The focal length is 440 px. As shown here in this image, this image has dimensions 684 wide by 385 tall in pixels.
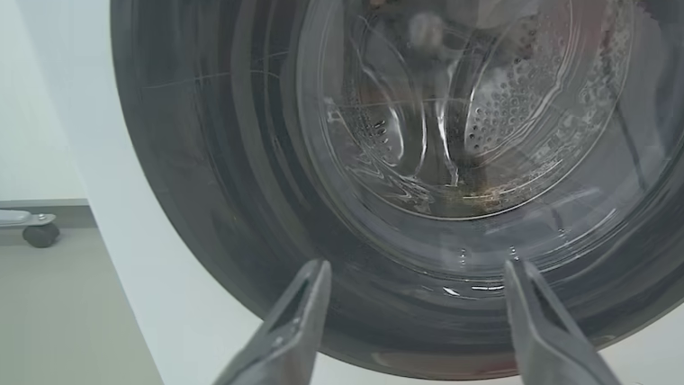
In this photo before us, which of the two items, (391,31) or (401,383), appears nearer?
(391,31)

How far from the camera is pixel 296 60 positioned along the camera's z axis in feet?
0.99

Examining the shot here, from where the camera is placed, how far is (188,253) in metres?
0.37

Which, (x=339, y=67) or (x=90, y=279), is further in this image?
(x=90, y=279)

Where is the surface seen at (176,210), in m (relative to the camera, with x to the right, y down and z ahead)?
(-0.111, 0.014, 0.324)

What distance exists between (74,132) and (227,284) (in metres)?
0.14

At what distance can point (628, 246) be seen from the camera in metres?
0.35

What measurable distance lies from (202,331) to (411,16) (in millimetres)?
315

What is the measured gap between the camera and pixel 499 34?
329mm

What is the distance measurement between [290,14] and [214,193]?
0.13 metres

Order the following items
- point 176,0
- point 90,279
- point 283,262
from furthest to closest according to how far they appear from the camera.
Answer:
1. point 90,279
2. point 283,262
3. point 176,0

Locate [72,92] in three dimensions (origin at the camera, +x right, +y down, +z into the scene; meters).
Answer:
(-0.169, -0.062, 0.317)

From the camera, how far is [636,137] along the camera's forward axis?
34.8 centimetres

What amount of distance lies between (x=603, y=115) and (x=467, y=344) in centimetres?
23.0

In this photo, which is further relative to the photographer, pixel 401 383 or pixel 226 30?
pixel 401 383

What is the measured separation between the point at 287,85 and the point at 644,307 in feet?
1.17

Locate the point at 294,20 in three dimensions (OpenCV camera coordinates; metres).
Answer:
(-0.026, -0.102, 0.288)

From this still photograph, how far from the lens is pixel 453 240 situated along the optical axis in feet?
1.25

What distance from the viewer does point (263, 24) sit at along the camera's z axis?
0.924 feet

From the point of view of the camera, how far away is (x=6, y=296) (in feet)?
3.07

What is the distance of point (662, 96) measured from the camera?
1.070 ft

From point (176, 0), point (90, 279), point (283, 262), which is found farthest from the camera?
point (90, 279)

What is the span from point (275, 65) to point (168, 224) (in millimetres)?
151
